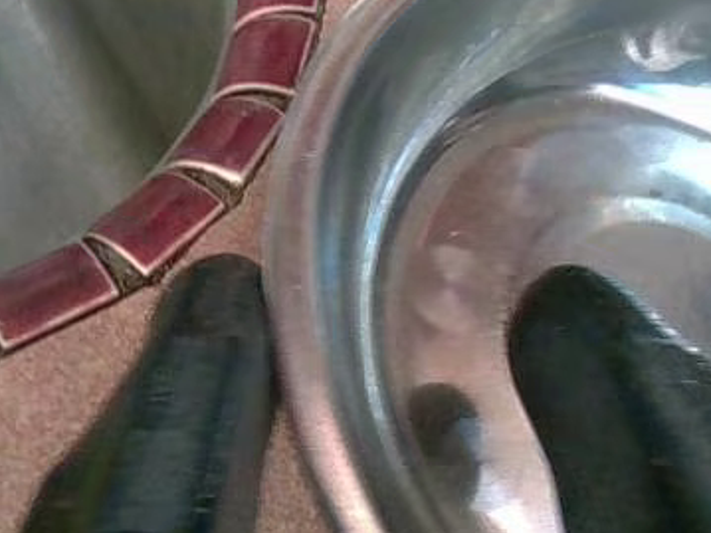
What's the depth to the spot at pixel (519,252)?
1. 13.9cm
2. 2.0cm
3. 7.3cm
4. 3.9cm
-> 1
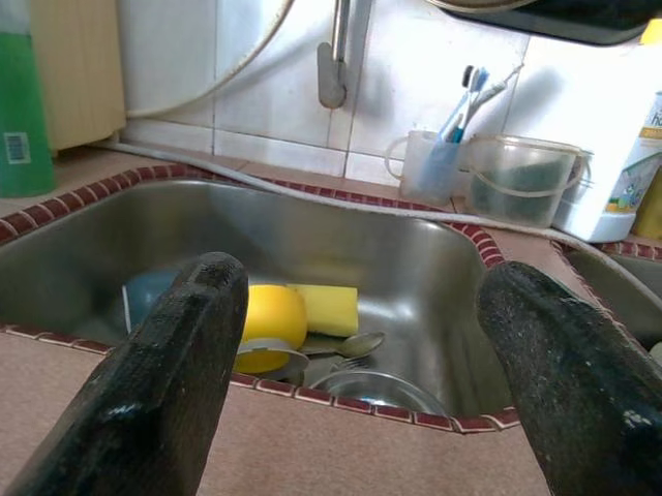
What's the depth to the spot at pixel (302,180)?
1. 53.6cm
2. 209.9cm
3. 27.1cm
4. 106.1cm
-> 1
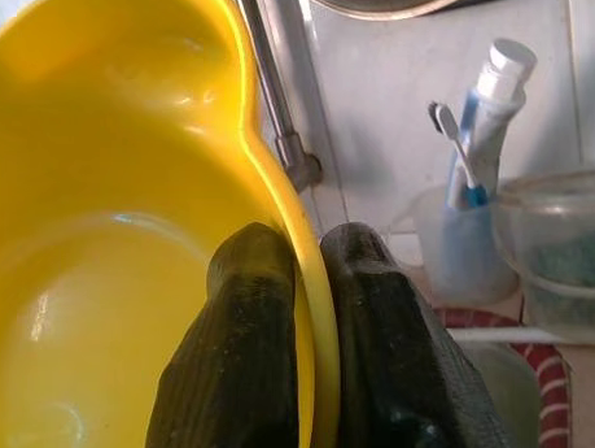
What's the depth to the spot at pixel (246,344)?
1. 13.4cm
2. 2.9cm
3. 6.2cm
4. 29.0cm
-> 3
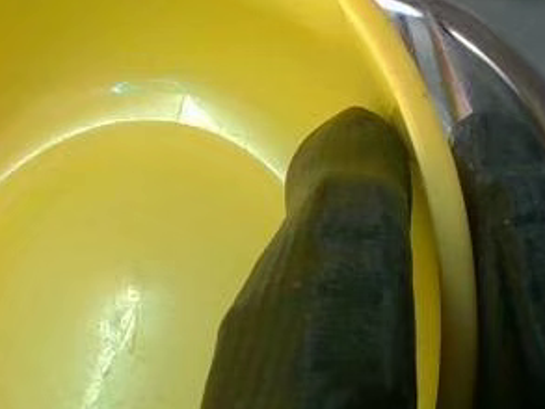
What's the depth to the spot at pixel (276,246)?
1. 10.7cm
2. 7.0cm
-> 2
